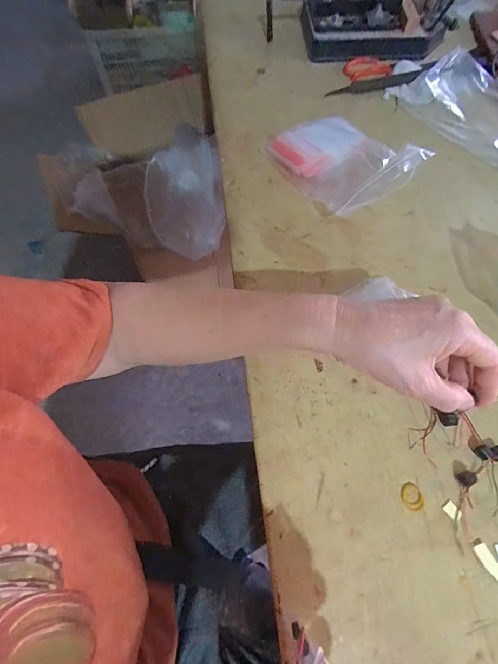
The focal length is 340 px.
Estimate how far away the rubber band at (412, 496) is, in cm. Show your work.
Opposite edges: (411, 482), (411, 511)
True size ≈ 2.4 cm
Size in pixels = 511 − 482 = 29 px
Depth = focal length × true size ÷ size in pixels = 340 × 2.4 ÷ 29 = 28.1 cm
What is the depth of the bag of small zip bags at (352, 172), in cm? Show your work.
Opposite edges: (270, 141), (398, 188)
True size ≈ 17.8 cm
Size in pixels = √((398 − 270)² + (188 − 141)²) = 136 px
Depth = focal length × true size ÷ size in pixels = 340 × 17.8 ÷ 136 = 44.5 cm
